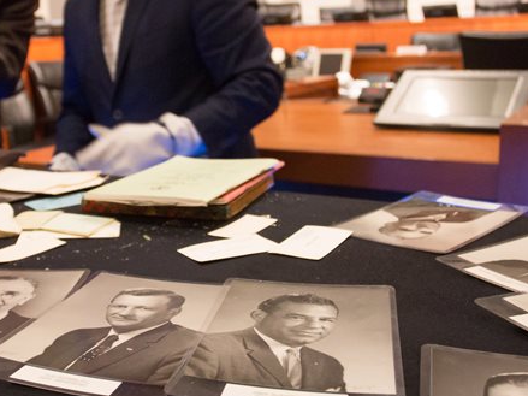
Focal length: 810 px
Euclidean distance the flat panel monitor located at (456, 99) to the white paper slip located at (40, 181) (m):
1.05
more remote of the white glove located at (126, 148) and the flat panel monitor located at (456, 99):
flat panel monitor
